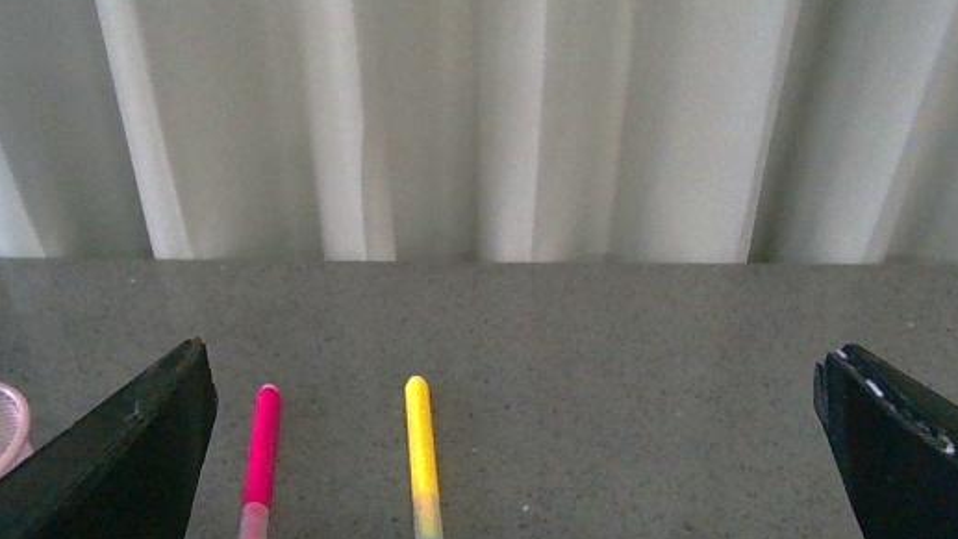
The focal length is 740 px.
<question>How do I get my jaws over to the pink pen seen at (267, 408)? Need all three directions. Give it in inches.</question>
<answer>Looks like 5 inches to the left, 11 inches down and 11 inches forward.</answer>
